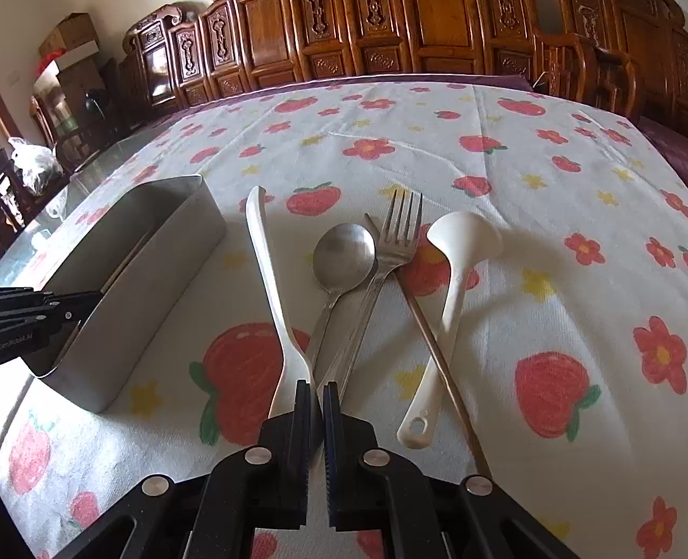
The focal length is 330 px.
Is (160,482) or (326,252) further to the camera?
(326,252)

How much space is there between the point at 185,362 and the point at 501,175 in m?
0.307

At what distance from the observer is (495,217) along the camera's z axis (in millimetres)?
236

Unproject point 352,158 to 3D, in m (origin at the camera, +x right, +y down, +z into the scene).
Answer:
(0.011, -0.129, 0.334)

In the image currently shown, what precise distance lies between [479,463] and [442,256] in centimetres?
13.5

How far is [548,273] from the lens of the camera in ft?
0.628

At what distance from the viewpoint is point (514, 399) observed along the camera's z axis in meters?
0.142

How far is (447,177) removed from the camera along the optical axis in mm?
283

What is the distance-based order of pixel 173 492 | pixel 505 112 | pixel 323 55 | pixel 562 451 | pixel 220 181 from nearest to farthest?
pixel 173 492 → pixel 562 451 → pixel 220 181 → pixel 505 112 → pixel 323 55

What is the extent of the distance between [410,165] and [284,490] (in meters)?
0.301

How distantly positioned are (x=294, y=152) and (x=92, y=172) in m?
0.689

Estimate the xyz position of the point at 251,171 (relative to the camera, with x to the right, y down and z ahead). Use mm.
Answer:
(-106, -129, 362)

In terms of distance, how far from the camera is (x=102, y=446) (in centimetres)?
15.2

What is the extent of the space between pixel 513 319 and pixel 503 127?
11.86 inches

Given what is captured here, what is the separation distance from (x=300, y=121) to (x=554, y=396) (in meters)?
0.466

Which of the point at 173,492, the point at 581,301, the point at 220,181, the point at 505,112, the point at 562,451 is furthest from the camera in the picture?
the point at 505,112

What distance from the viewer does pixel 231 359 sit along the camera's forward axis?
188mm

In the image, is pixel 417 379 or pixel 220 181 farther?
pixel 220 181

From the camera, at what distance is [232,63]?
3.954 feet

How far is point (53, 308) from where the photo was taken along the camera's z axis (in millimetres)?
153

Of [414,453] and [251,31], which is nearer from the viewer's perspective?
[414,453]

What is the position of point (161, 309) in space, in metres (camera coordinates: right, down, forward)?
(-0.134, 0.020, 0.216)

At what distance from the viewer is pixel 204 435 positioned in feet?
0.506
